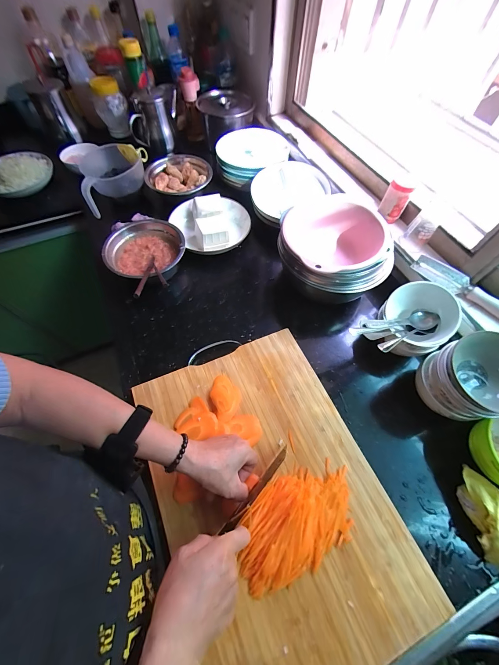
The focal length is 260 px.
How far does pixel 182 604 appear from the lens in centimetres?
23.4

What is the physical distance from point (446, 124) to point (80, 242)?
4.250 feet

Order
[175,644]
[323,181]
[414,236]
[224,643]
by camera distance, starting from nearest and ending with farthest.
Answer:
[175,644] → [224,643] → [414,236] → [323,181]

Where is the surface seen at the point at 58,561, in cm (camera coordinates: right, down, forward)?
(-13.2, 15.8, 17.8)

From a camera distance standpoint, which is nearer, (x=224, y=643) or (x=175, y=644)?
(x=175, y=644)

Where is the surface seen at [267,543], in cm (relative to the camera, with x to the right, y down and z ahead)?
(2.3, 27.3, 33.5)

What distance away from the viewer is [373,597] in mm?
327

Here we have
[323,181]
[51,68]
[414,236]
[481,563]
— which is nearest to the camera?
[481,563]

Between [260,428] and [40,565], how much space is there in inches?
11.69

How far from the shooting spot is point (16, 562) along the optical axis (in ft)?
0.510

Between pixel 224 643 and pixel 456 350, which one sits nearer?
pixel 224 643

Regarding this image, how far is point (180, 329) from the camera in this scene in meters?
0.529

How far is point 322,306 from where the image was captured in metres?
0.549

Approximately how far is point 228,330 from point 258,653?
0.445 meters

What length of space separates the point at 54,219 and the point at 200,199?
16.92 inches

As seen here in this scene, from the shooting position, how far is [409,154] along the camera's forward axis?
981 millimetres

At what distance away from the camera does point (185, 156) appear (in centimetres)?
71.4

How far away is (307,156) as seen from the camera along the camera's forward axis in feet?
2.351

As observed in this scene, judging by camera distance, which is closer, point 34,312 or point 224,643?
point 224,643

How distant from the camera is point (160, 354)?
1.653 feet

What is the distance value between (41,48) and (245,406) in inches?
46.34

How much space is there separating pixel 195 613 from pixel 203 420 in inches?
8.34

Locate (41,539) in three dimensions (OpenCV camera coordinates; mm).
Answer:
(-139, 139, 173)
